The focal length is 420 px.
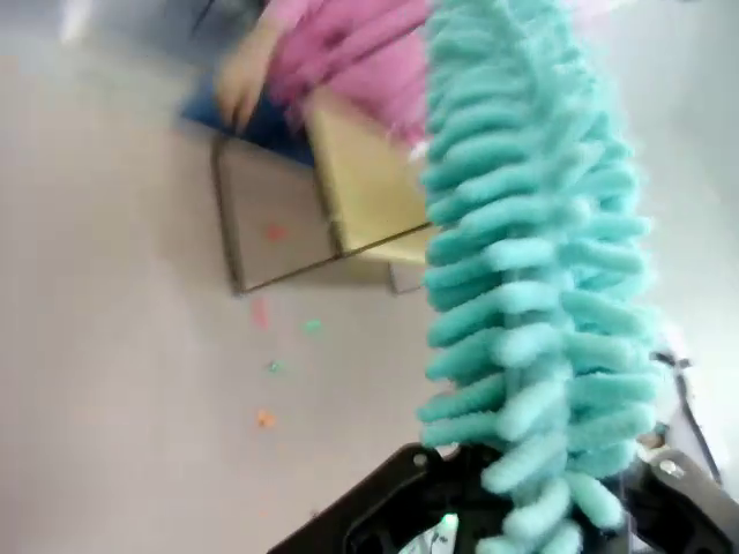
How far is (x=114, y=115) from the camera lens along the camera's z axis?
41.0cm

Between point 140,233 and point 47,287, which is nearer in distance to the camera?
point 47,287

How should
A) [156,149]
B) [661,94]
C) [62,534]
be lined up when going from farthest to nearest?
[661,94], [156,149], [62,534]

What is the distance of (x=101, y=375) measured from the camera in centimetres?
32.1

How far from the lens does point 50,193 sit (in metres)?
0.31

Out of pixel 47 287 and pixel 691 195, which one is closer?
pixel 47 287

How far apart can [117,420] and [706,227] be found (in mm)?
2632

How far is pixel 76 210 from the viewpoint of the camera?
0.34m

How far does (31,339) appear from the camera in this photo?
10.29 inches

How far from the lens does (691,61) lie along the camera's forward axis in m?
1.61

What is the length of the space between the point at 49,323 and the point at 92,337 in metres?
0.05

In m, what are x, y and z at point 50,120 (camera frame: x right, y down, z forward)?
(-0.349, -0.189, 0.315)

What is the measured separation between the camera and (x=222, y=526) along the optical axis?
0.39 metres

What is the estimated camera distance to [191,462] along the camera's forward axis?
1.272ft

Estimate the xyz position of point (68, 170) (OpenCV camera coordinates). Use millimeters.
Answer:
(-321, -133, 335)

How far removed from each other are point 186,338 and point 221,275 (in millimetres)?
123

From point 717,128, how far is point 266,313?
2692mm

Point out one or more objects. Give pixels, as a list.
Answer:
- teal duster (531, 277)
